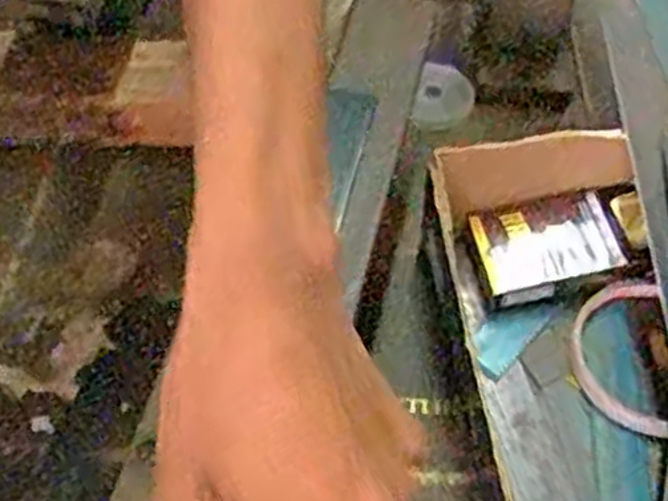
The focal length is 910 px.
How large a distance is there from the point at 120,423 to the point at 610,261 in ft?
0.836

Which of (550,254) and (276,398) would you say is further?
(550,254)

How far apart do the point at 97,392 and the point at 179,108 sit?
166 mm

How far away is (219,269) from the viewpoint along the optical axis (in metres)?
0.281

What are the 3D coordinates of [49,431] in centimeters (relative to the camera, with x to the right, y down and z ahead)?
(-13.7, 8.7, 43.1)

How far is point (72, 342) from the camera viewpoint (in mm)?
454

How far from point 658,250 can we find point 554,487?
0.122 metres

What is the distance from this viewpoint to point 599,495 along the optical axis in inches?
16.11

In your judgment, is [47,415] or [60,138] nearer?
[47,415]

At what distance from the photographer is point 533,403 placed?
1.426 ft

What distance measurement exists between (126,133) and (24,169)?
6.1cm

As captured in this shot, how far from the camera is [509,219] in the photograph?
47.7cm

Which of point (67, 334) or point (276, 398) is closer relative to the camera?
point (276, 398)

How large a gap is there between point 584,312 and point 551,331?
0.067ft

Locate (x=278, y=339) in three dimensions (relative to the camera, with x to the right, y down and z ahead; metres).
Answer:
(-0.017, 0.027, 0.273)

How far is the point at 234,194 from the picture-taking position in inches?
11.29

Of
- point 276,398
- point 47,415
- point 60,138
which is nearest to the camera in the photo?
point 276,398

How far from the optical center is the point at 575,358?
44.6 centimetres

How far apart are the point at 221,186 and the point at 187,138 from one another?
0.735 ft

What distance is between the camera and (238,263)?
0.280 metres

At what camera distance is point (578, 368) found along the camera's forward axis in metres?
0.443

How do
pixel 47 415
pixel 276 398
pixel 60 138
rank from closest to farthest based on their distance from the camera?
1. pixel 276 398
2. pixel 47 415
3. pixel 60 138

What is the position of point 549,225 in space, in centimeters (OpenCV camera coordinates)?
(11.1, -1.3, 47.0)
